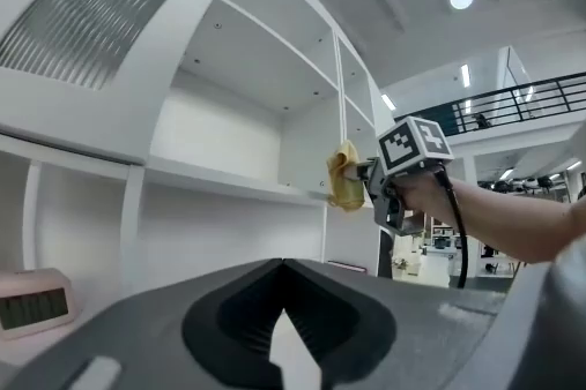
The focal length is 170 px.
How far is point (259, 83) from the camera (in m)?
0.463
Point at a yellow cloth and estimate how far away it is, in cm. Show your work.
Pixel: (348, 192)
Endpoints: (344, 142), (346, 210)
Size in pixels = sqrt((346 - 344)^2 + (210 - 142)^2) = 68 px
True size ≈ 14.3 cm
Depth = focal length * true size / size in pixels = 170 * 14.3 / 68 = 35.8 cm
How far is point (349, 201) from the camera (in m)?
0.342
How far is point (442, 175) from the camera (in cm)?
17.7
